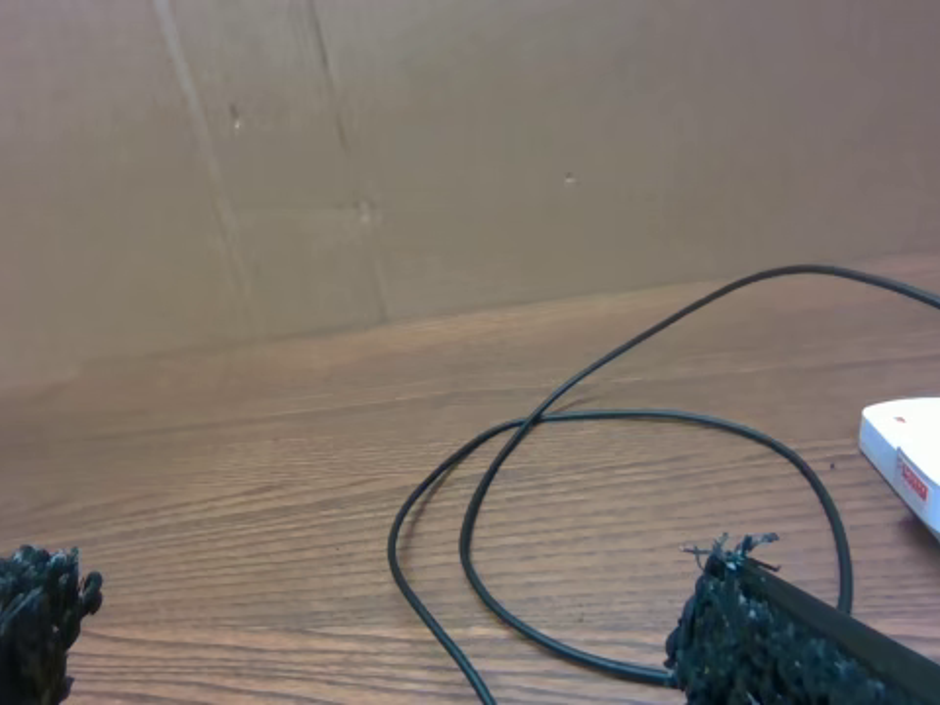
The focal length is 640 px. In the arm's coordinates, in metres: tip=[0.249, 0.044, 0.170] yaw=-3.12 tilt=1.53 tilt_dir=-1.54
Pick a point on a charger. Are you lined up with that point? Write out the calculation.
Charger: pixel (541, 416)
Where the gripper would land, going straight down: below the picture
Gap right in the picture ≈ 0.064 m
Gap up in the picture ≈ 0.306 m
Picture right, in the arm's axes = (cos(yaw), sin(yaw)) = (cos(-3.12), sin(-3.12)) = (-1.000, -0.022)
Picture up, in the arm's axes = (-sin(yaw), cos(yaw)) = (0.022, -1.000)
Move = gap right × picture right + gap up × picture up = 0.064 × (-1.000, -0.022) + 0.306 × (0.022, -1.000) = (-0.057, -0.307) m
New position = tip + move = (0.249, 0.044) + (-0.057, -0.307) = (0.192, -0.263) m
Distance to move = √((-0.057)² + (-0.307)²) = 0.312 m
Lined up (within 0.02 m)? 0.312 ≥ 0.02, so no
